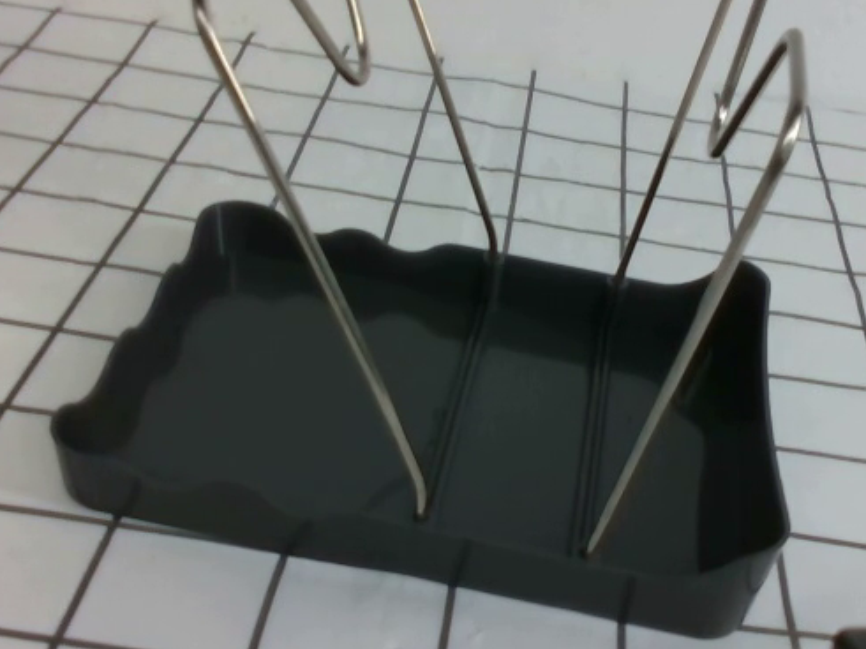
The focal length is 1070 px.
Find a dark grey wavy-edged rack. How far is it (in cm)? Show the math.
Position in the image: (230, 425)
Edges: (127, 331), (775, 460)
Span in pixels = √((775 - 127)² + (460 - 331)²) = 661 px
Actual span ≈ 22.7 cm
Distance = focal length · actual span / span in pixels = 1070 · 22.7 / 661 = 36.7 cm
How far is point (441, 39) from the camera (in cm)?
57.0
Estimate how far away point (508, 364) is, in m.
0.408
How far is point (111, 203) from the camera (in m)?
0.447
